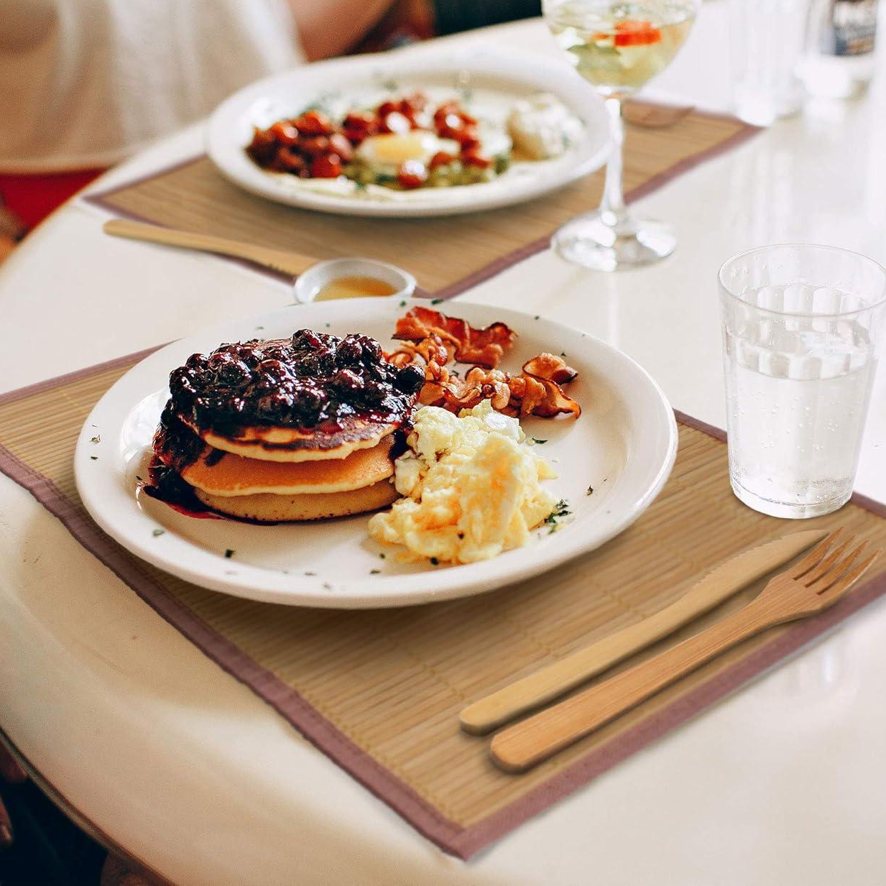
the wine glass at (619, 19) depth value: 1071 mm
the surface at (767, 202) depth value: 1203 mm
the wooden fork depth value: 741 mm
the fabric border placemat at (340, 741) depth value: 716 mm
the white dinner plate at (342, 549) depth value: 805 mm
